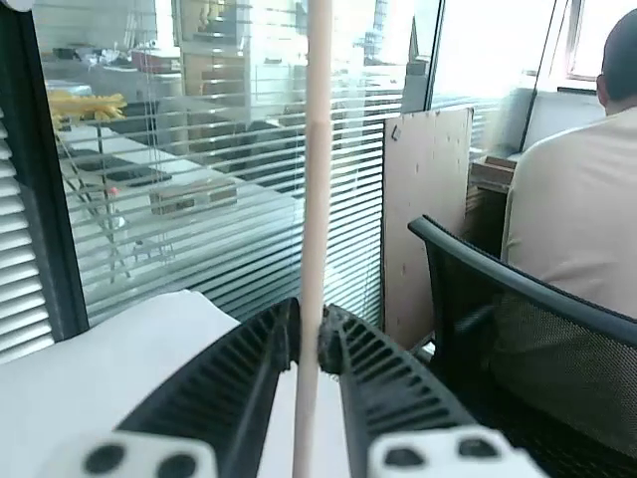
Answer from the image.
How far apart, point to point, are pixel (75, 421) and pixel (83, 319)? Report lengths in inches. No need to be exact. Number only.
7
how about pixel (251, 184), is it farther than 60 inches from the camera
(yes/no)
no
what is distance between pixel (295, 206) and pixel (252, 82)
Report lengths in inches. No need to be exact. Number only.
11
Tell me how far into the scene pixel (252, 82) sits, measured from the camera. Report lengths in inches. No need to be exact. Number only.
32
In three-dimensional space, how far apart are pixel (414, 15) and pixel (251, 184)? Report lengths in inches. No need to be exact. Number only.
24
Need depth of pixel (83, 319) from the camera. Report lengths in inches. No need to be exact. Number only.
26
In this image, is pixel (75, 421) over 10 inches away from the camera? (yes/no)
yes
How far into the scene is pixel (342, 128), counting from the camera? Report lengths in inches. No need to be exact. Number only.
40
